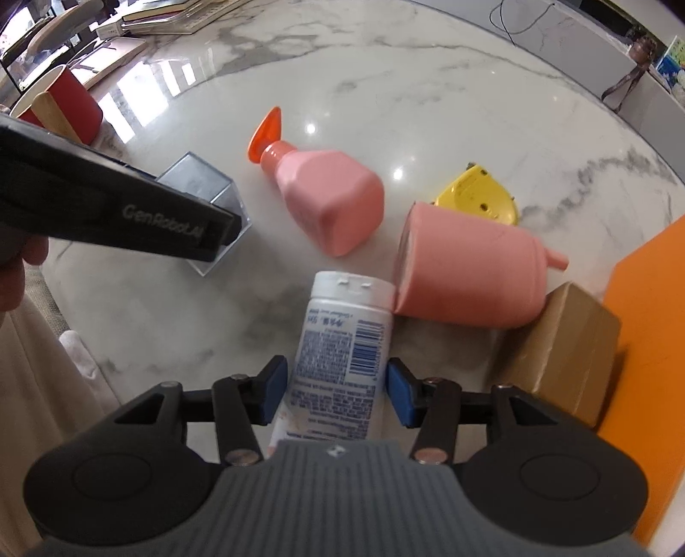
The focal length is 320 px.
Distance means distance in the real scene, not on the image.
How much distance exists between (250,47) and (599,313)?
39.9cm

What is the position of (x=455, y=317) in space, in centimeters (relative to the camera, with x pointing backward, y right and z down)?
(-14.2, 5.5, 1.3)

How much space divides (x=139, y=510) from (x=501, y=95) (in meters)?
0.373

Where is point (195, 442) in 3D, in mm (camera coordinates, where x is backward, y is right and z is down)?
(-154, -80, 87)

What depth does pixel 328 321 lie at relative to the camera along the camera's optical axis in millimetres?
134

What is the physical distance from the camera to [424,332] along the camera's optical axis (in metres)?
0.176

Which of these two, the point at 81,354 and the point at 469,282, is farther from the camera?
the point at 81,354

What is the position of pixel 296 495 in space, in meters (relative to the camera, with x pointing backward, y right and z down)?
(-0.046, -0.007, 0.035)

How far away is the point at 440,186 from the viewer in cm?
20.8

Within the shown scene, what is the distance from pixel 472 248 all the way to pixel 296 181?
94 mm

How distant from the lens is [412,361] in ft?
0.561

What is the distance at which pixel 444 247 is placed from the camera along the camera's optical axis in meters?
0.132

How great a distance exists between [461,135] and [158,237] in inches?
9.34

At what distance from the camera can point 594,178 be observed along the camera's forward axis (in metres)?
0.219

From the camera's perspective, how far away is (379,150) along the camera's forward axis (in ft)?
0.719

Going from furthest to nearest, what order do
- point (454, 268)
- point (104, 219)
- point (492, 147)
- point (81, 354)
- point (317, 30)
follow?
1. point (317, 30)
2. point (492, 147)
3. point (81, 354)
4. point (454, 268)
5. point (104, 219)

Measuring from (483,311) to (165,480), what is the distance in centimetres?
13.7

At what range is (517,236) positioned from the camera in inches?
5.40

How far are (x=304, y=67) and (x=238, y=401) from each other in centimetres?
30.4

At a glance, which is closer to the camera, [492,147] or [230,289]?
[230,289]

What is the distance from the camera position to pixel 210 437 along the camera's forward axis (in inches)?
6.12

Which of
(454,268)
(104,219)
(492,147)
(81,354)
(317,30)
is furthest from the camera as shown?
(317,30)

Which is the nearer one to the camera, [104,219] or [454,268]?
[104,219]
